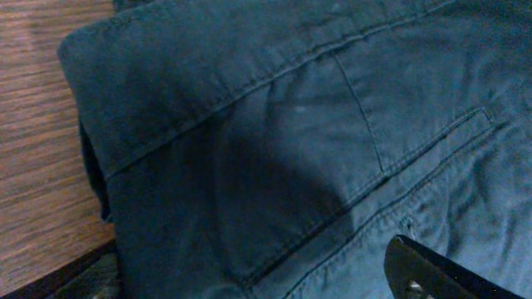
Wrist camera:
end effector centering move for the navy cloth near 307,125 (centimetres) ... 1.7 to the right, 3.5 up
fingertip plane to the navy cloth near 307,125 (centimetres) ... 2.9
